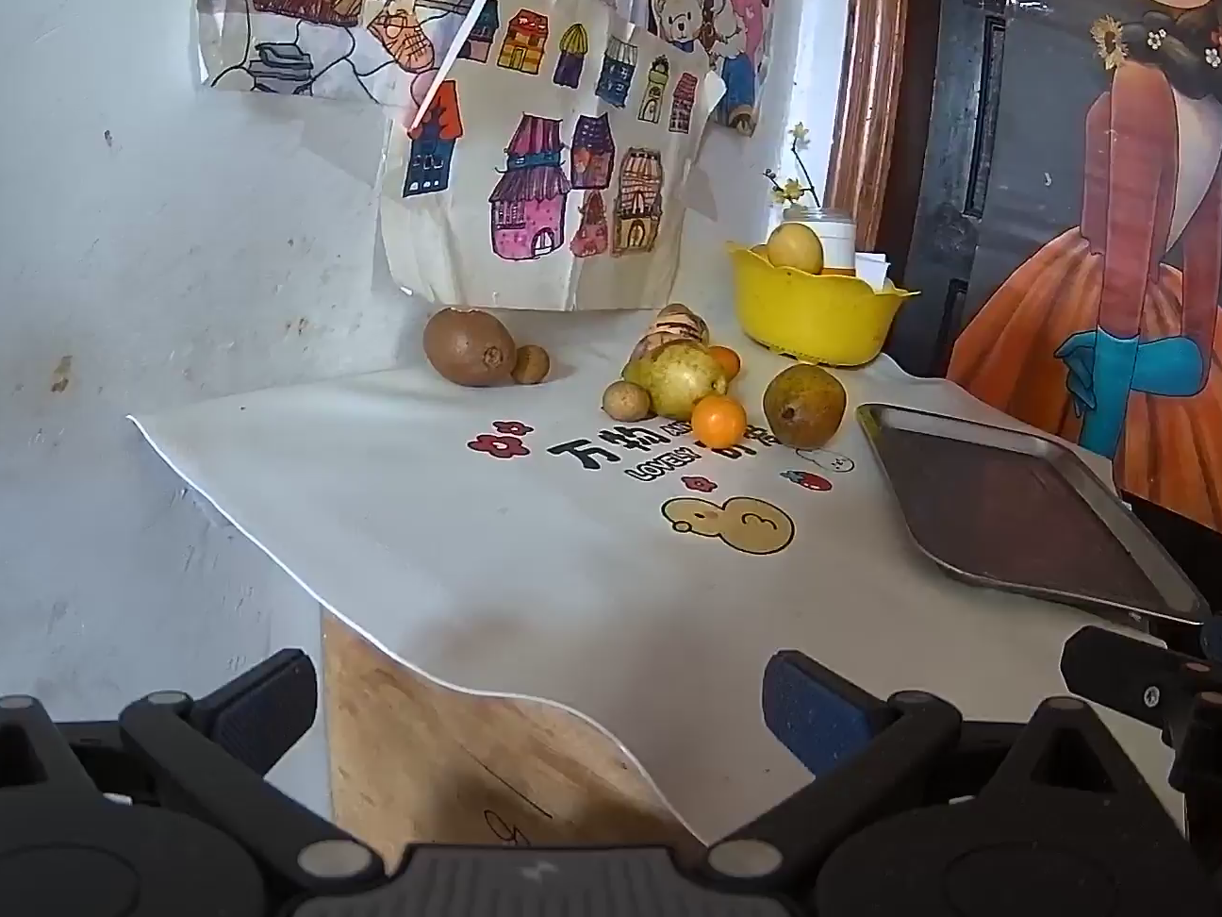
**Question:** Quick one: is the metal tray @ x=1001, y=507 farther from the lens than the yellow bowl @ x=828, y=319, or closer?
**Answer:** Closer

**Question:** Which is it in the photo: is the kiwi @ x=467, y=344 to the left or to the right of the yellow bowl @ x=828, y=319?
**Answer:** Left

**Question:** In which direction, left or right, would the metal tray @ x=1001, y=507 need to slide to be horizontally centred in this wrist-camera image?
**Answer:** Left

**Question:** Using the wrist camera's axes, express the position of the orange @ x=718, y=422 relative to the metal tray @ x=1001, y=507 as left/right, up/down and forward/back distances.
**Answer:** Left: 19.9 centimetres, up: 5.1 centimetres and forward: 1.4 centimetres

